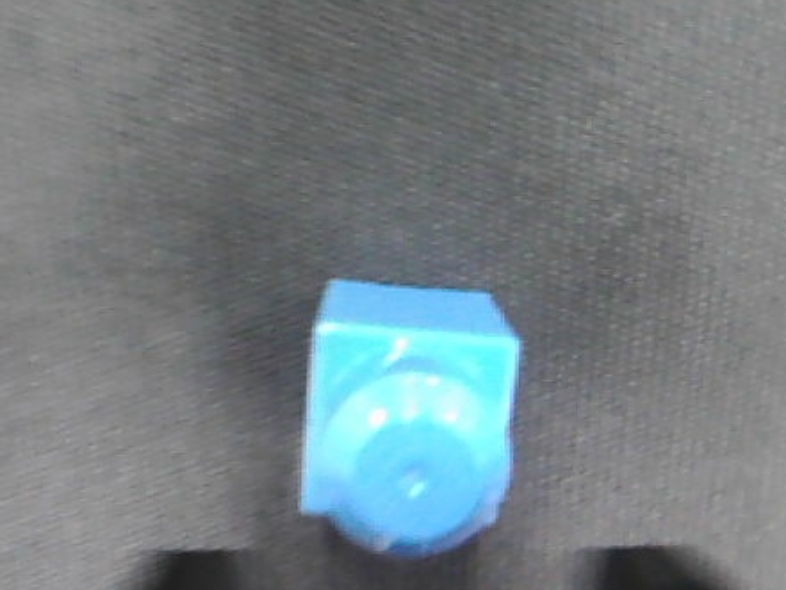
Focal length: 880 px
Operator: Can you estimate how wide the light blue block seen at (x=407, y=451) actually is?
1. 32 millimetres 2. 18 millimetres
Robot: 1
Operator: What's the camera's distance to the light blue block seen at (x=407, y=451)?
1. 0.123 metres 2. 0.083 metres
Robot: 1
